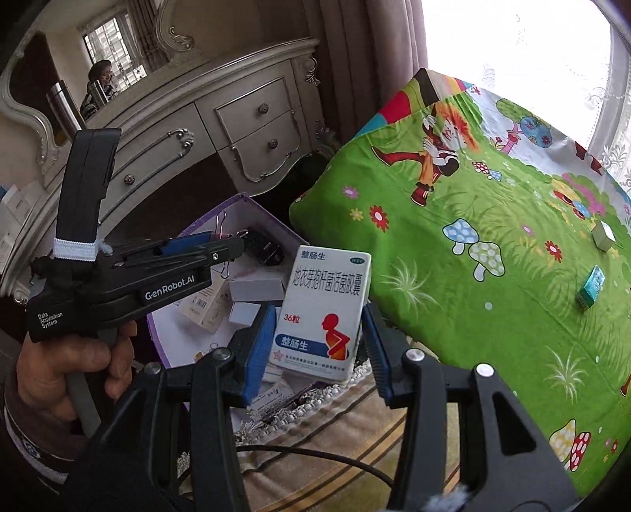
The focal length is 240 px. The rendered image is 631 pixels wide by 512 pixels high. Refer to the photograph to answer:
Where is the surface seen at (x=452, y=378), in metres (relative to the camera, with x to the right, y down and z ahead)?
(0.046, 0.046, 0.064)

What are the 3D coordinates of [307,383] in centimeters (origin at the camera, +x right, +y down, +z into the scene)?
(-1.8, 19.6, 30.1)

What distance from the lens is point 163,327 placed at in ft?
1.104

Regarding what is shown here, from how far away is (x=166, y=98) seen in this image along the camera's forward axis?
361 mm

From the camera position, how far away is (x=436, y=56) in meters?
0.492

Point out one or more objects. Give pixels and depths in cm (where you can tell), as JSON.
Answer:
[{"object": "black cable", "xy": [314, 452]}, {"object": "teal carton", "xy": [590, 292]}, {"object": "purple box", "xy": [272, 218], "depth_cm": 35.0}, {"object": "green cartoon-print cloth", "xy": [493, 323], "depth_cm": 20.8}, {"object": "small white cube box", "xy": [603, 234]}, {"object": "white medicine box", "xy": [325, 311], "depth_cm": 11.1}]

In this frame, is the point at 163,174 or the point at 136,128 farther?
the point at 163,174

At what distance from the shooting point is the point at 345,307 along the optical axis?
0.360 feet

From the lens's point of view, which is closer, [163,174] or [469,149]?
[469,149]

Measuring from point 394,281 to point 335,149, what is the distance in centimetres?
60.2

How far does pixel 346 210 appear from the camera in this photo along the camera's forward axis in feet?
0.989

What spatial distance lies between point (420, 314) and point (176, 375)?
23.2cm

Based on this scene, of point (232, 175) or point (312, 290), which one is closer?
point (312, 290)

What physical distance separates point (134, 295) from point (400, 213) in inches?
12.14

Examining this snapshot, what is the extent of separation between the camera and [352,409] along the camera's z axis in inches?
5.91

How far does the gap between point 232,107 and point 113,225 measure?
418mm

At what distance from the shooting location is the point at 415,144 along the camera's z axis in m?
0.364

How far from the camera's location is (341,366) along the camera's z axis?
0.097 m
